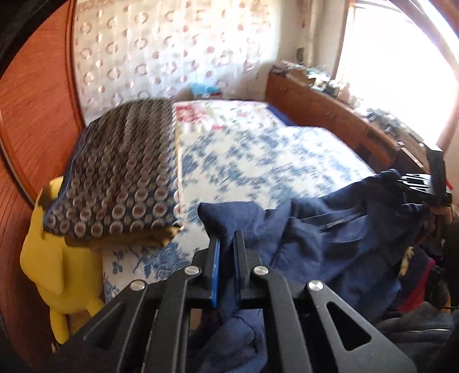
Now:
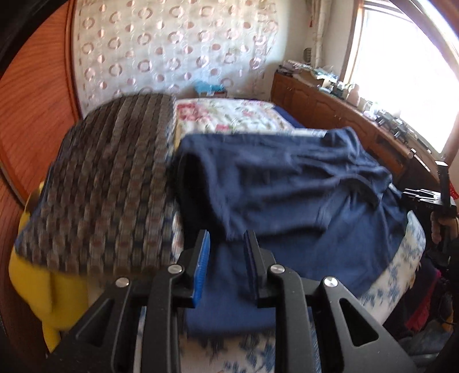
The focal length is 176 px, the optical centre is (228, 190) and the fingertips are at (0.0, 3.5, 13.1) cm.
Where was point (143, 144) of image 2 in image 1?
[151, 142]
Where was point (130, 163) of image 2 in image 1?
[141, 155]
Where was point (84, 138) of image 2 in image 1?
[99, 137]
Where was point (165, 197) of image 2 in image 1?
[168, 177]
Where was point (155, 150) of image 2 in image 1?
[160, 145]
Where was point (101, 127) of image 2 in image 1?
[114, 128]
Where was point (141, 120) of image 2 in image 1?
[147, 123]
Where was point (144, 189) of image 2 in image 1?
[152, 172]
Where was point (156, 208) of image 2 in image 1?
[162, 185]
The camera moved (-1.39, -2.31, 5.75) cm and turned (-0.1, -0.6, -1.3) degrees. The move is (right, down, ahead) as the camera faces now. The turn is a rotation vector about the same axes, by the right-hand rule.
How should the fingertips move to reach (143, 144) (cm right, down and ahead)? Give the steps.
Match in image 1: (151, 142)
Lens distortion: too large to triangulate
Depth ≈ 17.9 cm
Right of the camera ≈ -9.6 cm
Down from the camera ≈ -5.3 cm
Offset = (right, down, depth) - fingertips = (-9.6, -5.3, 17.9) - (0.0, 3.5, 13.1) = (-9.6, -8.8, 4.8) cm
If I closed now, would that point be between the fingertips? no
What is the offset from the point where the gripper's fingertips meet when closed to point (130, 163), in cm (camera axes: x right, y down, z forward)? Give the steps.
Match in image 1: (141, 155)
Lens distortion: large, but it mostly cancels out here
Corrected for the turn = (141, 155) rotated by (0.1, 0.6, 1.3) degrees = (144, 153)
Parallax in x = 144 - 130 = 14 px
Pixels from centre = 144 - 228 = -84 px
Depth = (focal length × move right - pixels from centre × move ahead) / parallax = (176 × (-1.39) - (-84) × 5.75) / 14 = (-244.64 - (-483)) / 14 = 238.36 / 14 = 17.0 cm
Right of the camera ≈ -10.7 cm
Down from the camera ≈ -3.0 cm
Offset = (right, down, depth) - fingertips = (-10.7, -3.0, 17.0) - (0.0, 3.5, 13.1) = (-10.7, -6.5, 3.9) cm
If I closed now, would that point be between the fingertips? no
